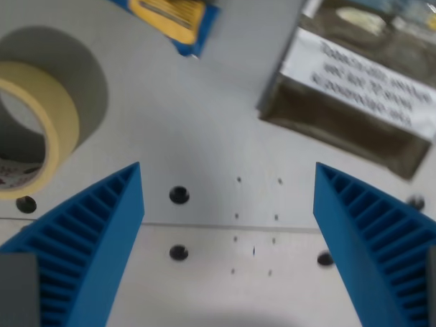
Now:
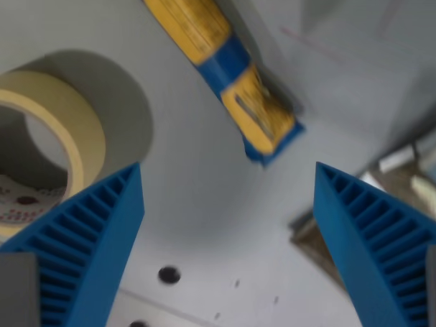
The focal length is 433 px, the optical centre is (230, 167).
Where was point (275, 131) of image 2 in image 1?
[189, 18]
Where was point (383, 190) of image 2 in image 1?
[320, 35]
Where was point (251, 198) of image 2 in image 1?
[211, 97]
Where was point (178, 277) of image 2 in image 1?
[188, 195]
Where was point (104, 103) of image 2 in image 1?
[54, 65]
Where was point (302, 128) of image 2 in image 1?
[216, 9]
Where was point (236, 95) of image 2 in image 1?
[139, 1]
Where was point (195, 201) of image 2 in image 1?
[167, 120]
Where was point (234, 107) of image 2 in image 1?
[145, 13]
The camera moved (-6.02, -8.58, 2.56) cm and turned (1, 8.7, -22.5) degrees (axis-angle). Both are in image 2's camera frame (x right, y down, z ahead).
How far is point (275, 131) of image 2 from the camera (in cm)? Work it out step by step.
Same point in image 1: (189, 18)
Lens distortion: small
Without the rotation = (189, 18) rotated by (-1, -8.7, 22.5) degrees = (183, 7)
Shift in y = 7 − 131 = -124 px
Pixels from centre = 7 − 167 = -160 px
Depth = (focal length × move down − pixels from centre × move ahead) ÷ shift = (433 × (-8.58) − (-160) × 2.56) ÷ (-124) = (-3715.14 − (-409.6)) ÷ (-124) = -3305.54 ÷ (-124) = 26.7 cm
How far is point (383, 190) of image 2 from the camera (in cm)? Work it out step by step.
Same point in image 1: (320, 35)
Lens distortion: small
Without the rotation = (320, 35) rotated by (-1, -8.7, 22.5) degrees = (295, 77)
Shift in y = 77 − 190 = -113 px
Pixels from centre = 77 − 167 = -90 px
Depth = (focal length × move down − pixels from centre × move ahead) ÷ shift = (433 × (-8.58) − (-90) × 2.56) ÷ (-113) = (-3715.14 − (-230.4)) ÷ (-113) = -3484.74 ÷ (-113) = 30.8 cm
